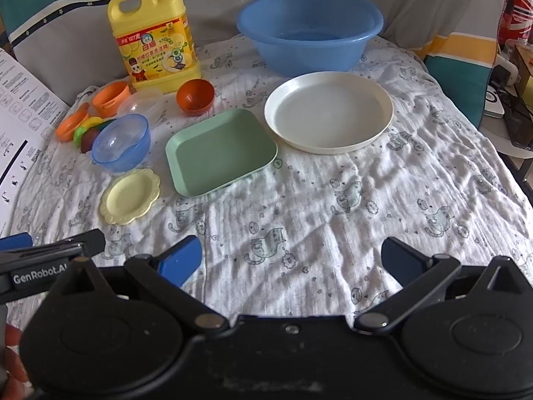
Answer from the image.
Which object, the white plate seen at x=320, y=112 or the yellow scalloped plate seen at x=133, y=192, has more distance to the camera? the white plate
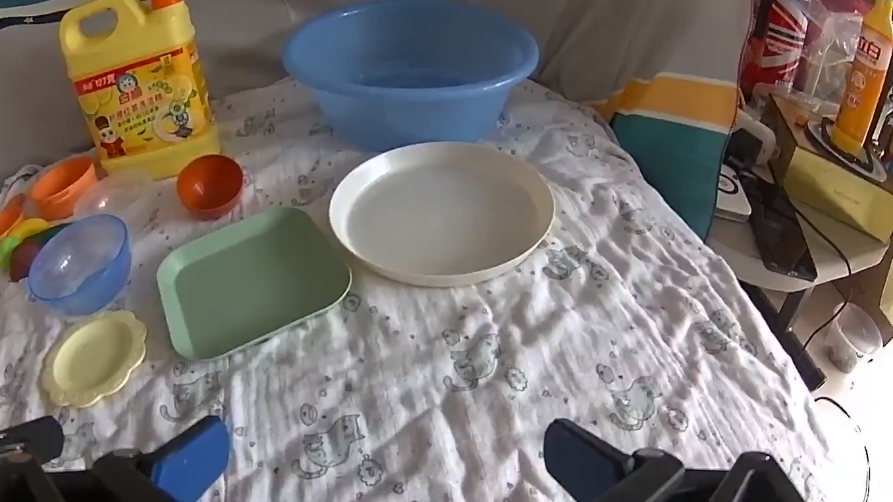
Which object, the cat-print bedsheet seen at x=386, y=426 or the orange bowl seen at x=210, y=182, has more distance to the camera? the orange bowl
